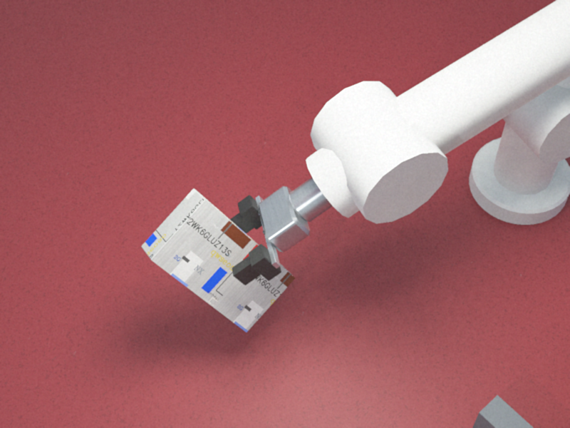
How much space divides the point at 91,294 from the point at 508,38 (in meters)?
0.63

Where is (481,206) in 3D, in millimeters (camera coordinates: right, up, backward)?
(284, 11, -1208)

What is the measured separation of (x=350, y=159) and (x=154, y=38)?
66.0cm

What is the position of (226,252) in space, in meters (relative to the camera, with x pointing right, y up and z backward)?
(-0.068, -0.045, -0.979)

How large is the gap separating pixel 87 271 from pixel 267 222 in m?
0.33

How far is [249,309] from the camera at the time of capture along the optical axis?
1.03 metres

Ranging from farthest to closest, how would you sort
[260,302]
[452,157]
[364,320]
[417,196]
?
[452,157] > [364,320] > [260,302] > [417,196]

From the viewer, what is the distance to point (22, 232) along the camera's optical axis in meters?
1.21

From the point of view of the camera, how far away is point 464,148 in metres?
1.28

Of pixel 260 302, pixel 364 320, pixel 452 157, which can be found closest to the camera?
pixel 260 302

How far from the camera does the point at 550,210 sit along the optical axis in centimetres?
117.1

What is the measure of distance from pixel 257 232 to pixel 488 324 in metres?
0.34

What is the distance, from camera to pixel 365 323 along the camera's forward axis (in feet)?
3.63

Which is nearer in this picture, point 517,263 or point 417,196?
point 417,196

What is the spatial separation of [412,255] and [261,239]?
214mm

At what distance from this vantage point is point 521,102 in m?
0.95

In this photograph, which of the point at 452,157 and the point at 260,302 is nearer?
the point at 260,302

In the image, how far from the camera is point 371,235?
46.85 inches

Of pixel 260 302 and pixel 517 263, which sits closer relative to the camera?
pixel 260 302

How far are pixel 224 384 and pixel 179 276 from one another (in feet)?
0.60

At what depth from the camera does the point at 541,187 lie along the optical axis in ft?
3.86

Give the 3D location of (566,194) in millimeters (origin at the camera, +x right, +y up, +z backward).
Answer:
(398, 28, -1182)

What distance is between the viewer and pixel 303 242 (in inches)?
46.68
